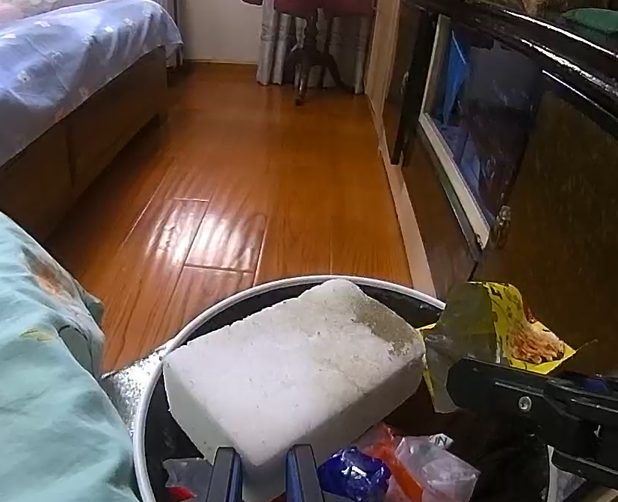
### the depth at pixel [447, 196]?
~94.5 centimeters

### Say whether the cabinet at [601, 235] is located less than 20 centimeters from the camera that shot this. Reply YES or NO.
NO

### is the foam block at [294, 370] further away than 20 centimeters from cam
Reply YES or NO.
NO

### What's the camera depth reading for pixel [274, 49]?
~225.3 centimeters

